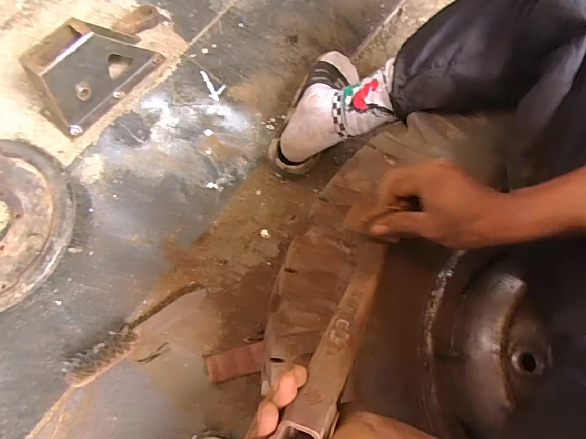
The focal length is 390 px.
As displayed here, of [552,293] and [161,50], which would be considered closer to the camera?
[552,293]

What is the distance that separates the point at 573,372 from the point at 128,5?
94.7 cm

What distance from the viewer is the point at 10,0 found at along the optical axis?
31.42 inches

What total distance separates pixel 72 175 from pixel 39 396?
0.357 meters

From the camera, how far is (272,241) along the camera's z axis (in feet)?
2.186

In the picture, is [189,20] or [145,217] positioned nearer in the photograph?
[145,217]

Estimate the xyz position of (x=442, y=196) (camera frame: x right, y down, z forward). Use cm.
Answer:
(14.1, -2.2, 36.8)

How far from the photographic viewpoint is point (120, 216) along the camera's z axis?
2.174ft

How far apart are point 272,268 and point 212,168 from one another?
0.688 feet

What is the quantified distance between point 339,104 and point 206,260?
1.070 ft

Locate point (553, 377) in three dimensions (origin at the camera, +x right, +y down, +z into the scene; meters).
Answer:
(0.248, 0.151, 0.374)

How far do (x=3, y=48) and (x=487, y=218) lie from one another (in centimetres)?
91.3

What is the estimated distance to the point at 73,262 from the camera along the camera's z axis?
0.635 meters

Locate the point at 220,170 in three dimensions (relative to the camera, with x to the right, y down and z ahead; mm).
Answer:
(-129, -87, 697)

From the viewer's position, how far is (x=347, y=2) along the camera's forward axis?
815 millimetres

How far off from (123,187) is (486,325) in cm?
59.5

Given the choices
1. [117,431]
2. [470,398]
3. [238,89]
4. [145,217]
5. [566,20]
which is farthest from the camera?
[238,89]

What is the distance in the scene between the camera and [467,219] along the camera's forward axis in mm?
358

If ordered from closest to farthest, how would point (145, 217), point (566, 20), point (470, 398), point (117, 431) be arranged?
point (566, 20) < point (470, 398) < point (117, 431) < point (145, 217)

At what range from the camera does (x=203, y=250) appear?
653mm

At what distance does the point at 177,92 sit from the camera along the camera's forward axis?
2.438 feet

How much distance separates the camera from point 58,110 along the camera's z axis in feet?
2.194

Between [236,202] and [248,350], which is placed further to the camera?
[236,202]
